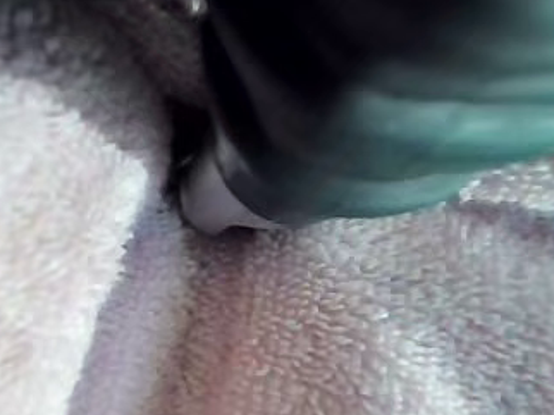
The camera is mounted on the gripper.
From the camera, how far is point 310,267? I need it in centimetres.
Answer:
8.7 centimetres.
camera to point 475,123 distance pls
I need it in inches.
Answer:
2.6 inches.
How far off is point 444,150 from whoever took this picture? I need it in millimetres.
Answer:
69 millimetres.
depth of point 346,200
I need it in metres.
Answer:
0.073 metres.
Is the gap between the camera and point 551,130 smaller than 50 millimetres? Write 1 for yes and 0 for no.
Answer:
0
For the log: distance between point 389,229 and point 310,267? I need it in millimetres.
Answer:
14 millimetres.
